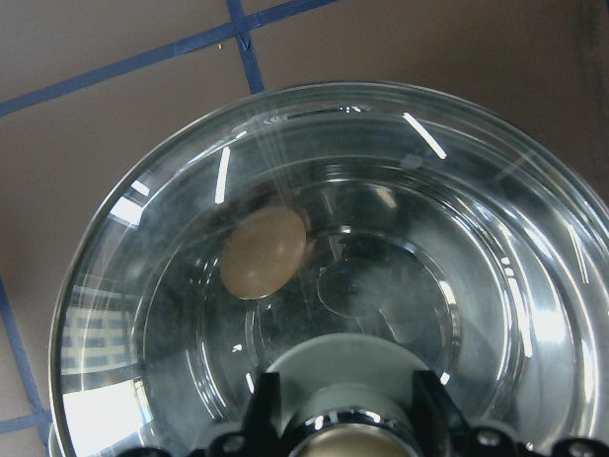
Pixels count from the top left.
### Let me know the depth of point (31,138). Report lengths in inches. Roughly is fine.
Approximately 14 inches.

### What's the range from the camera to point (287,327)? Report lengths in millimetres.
Approximately 287 millimetres.

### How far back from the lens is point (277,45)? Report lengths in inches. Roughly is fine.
Approximately 12 inches.

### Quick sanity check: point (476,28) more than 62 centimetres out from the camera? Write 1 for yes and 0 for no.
0

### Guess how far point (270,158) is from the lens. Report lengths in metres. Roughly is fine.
Approximately 0.23 metres.

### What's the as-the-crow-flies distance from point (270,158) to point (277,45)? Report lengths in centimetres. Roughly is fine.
Approximately 13 centimetres.

